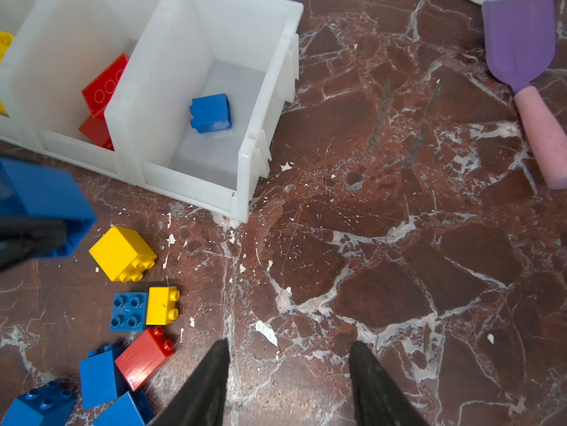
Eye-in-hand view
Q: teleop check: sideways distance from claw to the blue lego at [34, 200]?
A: 12.7 centimeters left
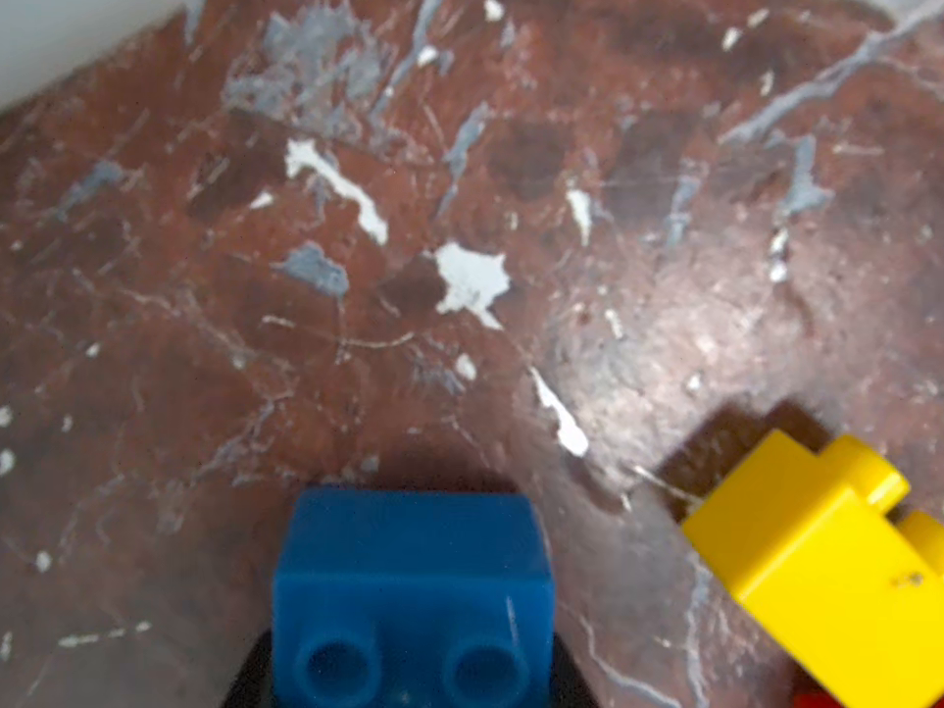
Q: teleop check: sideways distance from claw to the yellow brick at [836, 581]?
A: 5.2 centimeters right
